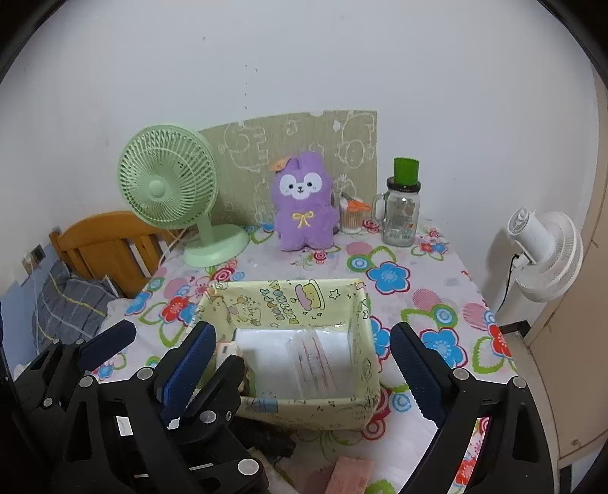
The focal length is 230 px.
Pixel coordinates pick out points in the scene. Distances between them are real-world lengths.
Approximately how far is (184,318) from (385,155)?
1.852ft

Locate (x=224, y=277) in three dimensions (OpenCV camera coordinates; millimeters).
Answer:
(-160, 36, 463)

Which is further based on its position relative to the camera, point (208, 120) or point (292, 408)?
point (208, 120)

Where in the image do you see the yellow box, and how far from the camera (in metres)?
(281, 300), 0.293 metres

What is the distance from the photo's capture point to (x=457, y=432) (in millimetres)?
41

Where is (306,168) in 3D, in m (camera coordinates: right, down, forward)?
(0.009, -0.204, 0.493)

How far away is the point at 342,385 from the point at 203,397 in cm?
22.1

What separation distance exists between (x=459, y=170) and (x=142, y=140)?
73.2 cm

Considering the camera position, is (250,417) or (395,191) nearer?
(250,417)

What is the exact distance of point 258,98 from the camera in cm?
44.3

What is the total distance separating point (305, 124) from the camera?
48.0 centimetres

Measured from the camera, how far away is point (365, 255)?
18.64 inches

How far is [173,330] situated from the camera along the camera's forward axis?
35.5cm

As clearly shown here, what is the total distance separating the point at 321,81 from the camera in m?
0.41

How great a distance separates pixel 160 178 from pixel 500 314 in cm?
140.6

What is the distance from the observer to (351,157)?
0.52 m

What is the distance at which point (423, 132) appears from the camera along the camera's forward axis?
45.5cm
